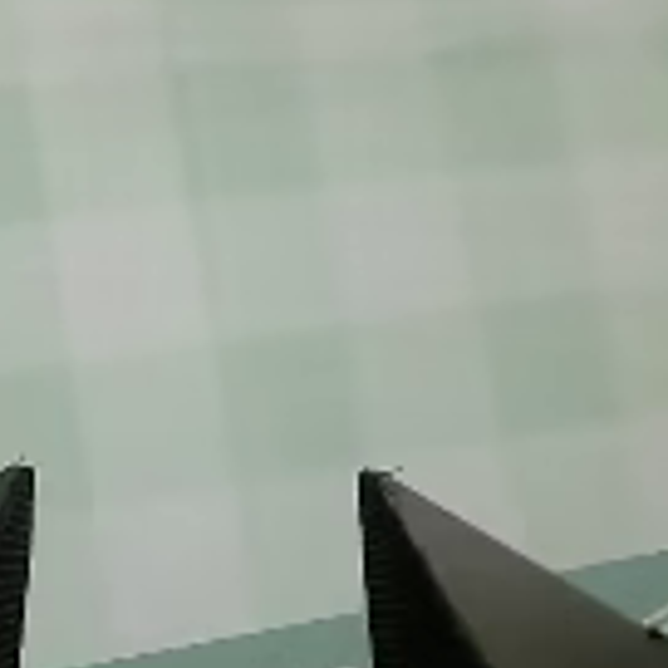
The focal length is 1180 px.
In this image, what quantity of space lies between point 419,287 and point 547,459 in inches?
2.40

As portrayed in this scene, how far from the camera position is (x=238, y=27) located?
33.8 centimetres

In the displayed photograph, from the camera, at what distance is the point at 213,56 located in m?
0.334

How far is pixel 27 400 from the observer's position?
0.997 ft

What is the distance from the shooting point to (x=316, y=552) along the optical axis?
1.053 feet

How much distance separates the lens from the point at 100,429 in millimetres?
309

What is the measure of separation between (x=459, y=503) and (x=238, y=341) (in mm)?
77

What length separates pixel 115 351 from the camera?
1.027ft

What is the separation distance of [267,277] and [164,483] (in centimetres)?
6.4

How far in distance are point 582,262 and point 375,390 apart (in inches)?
2.97

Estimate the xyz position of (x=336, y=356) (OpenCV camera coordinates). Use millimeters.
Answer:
(1, 6, 331)

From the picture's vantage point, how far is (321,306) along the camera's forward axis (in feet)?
1.088

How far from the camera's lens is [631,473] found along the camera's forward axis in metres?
0.351

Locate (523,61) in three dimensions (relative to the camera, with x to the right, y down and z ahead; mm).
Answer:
(57, -82, 363)

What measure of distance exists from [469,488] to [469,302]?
5.3cm

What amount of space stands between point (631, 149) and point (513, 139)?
1.50 inches

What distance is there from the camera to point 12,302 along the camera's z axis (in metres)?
0.307

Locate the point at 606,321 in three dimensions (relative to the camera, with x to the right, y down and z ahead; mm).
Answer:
(80, -4, 357)
